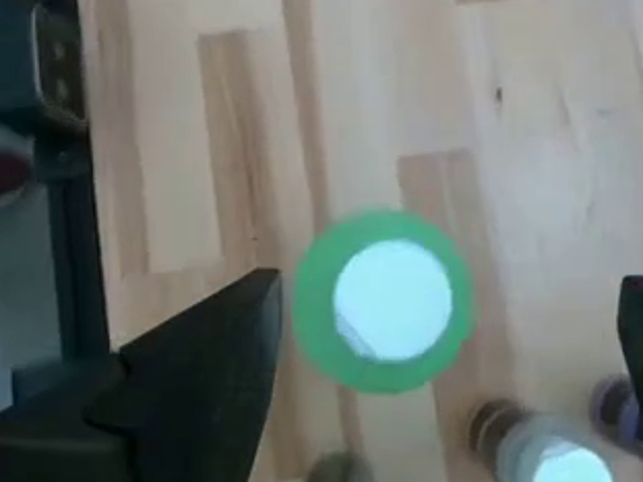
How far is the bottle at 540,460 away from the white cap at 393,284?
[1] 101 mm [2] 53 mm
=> [1] 101 mm
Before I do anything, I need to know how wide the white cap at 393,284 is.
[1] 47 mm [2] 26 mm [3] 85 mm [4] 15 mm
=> [2] 26 mm
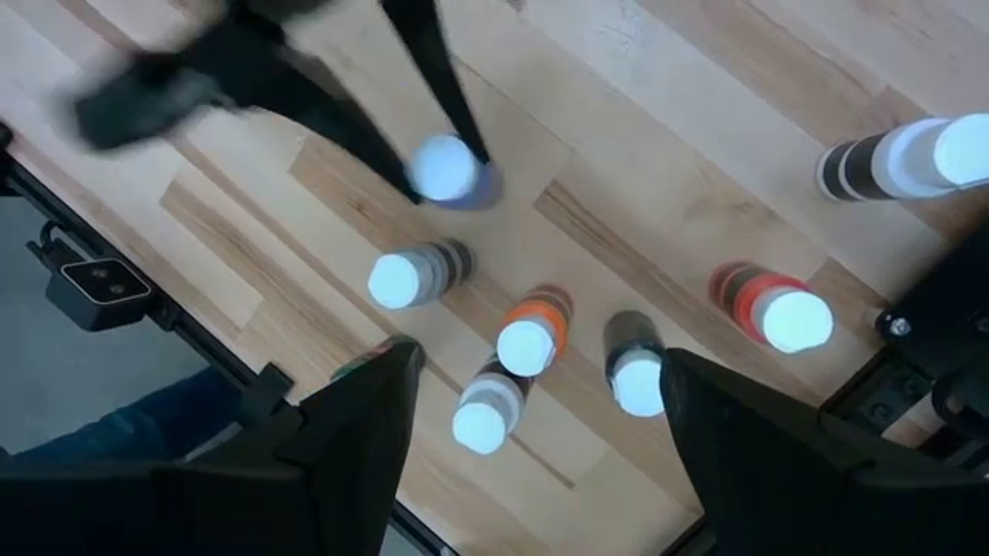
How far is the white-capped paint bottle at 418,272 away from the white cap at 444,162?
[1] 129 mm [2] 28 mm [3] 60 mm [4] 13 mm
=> [3] 60 mm
